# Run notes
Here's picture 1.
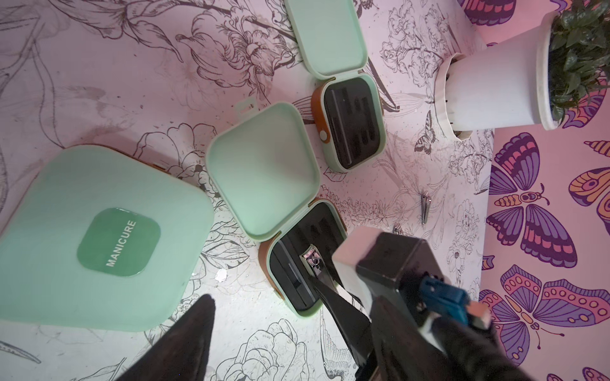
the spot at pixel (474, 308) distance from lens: 0.089 meters.
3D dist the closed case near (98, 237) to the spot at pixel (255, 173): 0.118 meters.
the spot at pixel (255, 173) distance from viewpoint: 0.203 meters.
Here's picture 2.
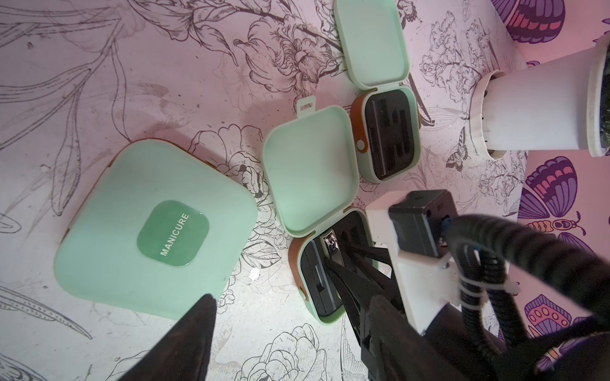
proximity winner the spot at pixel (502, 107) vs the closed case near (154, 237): The closed case near (154, 237).
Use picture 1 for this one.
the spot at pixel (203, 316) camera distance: 0.083 meters.
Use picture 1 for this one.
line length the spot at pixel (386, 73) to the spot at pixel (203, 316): 0.374 meters.
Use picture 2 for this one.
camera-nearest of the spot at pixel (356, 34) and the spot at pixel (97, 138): The spot at pixel (97, 138).
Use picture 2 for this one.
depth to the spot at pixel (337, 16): 0.233 meters.
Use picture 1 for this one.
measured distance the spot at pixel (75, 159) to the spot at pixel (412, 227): 0.440 meters.
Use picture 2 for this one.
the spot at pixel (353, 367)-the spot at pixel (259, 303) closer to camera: The spot at pixel (259, 303).
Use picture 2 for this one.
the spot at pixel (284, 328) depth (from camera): 0.234 meters.
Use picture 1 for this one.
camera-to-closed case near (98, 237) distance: 0.138 meters.
